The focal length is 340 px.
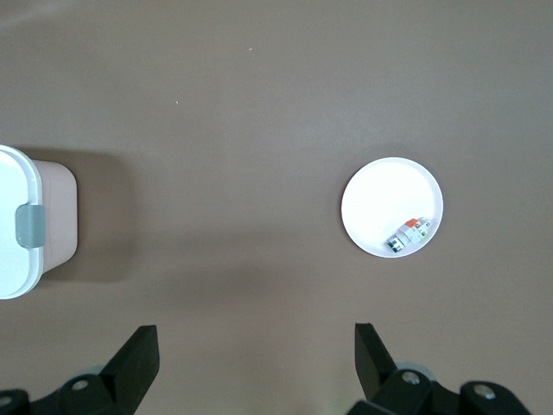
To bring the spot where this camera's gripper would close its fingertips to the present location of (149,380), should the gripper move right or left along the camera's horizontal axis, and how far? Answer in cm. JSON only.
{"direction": "left", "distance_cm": 4.3}

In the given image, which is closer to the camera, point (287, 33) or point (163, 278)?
point (287, 33)

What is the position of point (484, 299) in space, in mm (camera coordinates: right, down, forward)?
(397, 175, 639)

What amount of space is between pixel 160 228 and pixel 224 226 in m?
0.126

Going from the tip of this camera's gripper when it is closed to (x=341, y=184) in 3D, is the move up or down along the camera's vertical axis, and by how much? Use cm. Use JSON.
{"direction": "up", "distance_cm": 10.5}

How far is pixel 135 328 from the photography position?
0.671 m

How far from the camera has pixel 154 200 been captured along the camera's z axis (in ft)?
2.111

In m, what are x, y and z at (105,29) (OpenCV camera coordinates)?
(-0.320, -0.332, 0.613)

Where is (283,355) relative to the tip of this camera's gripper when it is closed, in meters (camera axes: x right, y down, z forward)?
(0.022, 0.234, 0.502)

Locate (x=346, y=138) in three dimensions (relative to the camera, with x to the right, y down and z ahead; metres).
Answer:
(0.125, -0.129, 0.618)

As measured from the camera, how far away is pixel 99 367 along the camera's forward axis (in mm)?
681

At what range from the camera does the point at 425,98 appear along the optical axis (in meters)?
0.604

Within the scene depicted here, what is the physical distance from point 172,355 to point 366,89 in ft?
2.108

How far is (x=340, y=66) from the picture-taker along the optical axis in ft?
1.983

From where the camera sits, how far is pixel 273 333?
0.662 m

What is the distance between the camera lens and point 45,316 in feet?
2.221

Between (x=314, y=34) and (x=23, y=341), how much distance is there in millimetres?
840

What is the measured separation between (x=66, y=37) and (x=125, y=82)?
0.138m

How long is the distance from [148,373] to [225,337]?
563 millimetres

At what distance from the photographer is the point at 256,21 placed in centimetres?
60.2

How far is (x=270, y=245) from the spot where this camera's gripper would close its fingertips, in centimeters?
48.0

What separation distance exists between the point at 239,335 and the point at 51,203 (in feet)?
1.358

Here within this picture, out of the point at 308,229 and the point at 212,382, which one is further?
the point at 212,382

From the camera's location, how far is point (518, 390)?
655 millimetres
